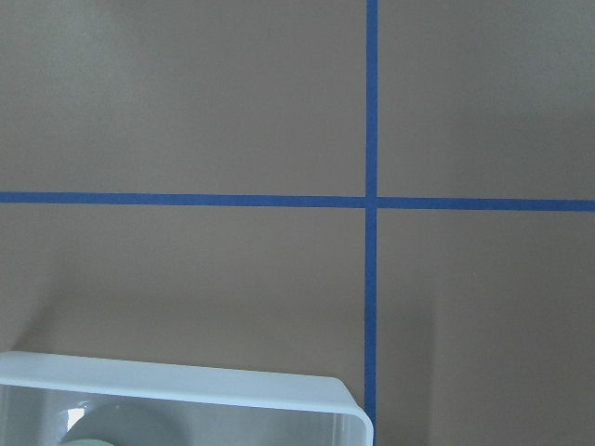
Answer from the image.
the surface at column 308, row 121 camera distance = 38.9 cm
viewer distance to the surface at column 136, row 107 = 39.6 cm
the surface at column 257, row 322 z-depth = 37.9 cm
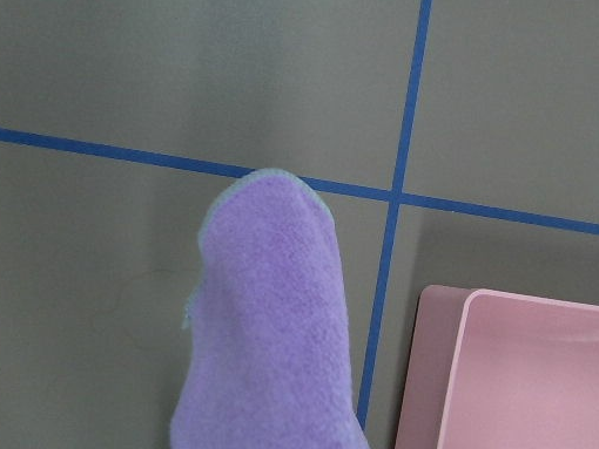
the surface at column 72, row 293 camera distance = 45.0 cm
viewer distance to the surface at column 414, row 215 = 50.2 cm
the surface at column 524, row 149 z-depth = 52.0 cm
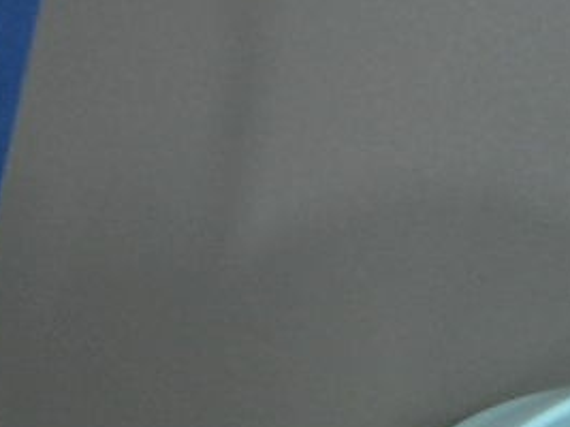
the surface at column 272, row 419 camera distance = 17.9 cm
viewer distance to the surface at column 206, row 368 = 17.6 cm
the surface at column 338, row 355 z-depth = 18.1 cm
